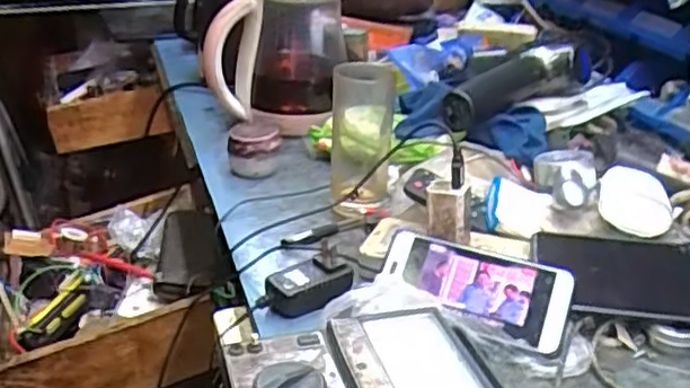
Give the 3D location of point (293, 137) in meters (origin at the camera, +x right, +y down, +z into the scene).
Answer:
(-0.071, -0.079, 1.012)

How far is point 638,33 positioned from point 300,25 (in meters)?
0.478

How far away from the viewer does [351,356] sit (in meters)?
0.505

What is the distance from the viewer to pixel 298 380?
483 mm

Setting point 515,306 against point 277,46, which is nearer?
point 515,306

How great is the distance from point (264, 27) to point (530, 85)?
35.6 cm

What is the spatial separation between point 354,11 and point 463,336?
2.472 ft

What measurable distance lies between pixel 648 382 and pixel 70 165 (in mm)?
1889

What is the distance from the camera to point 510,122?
901mm

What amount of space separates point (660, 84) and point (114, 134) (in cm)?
105.4

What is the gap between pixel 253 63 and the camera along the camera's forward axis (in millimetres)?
995

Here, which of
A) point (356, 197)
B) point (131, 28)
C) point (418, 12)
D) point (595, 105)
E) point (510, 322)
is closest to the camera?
point (510, 322)

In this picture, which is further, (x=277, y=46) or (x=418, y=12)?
(x=418, y=12)

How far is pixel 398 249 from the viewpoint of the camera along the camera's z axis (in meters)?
0.645

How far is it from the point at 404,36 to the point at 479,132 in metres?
0.437

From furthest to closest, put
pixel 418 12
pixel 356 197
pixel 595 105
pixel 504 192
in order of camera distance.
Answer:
pixel 418 12 → pixel 595 105 → pixel 356 197 → pixel 504 192

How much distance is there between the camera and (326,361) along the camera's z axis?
1.681 ft

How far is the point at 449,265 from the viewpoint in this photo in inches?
24.78

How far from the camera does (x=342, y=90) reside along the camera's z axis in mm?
804

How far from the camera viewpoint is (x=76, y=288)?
0.920m

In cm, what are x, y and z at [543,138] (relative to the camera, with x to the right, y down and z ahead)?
(23.8, -6.7, 87.7)

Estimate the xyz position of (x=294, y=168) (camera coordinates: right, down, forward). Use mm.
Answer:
(-62, -32, 912)

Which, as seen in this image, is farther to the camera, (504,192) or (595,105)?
(595,105)
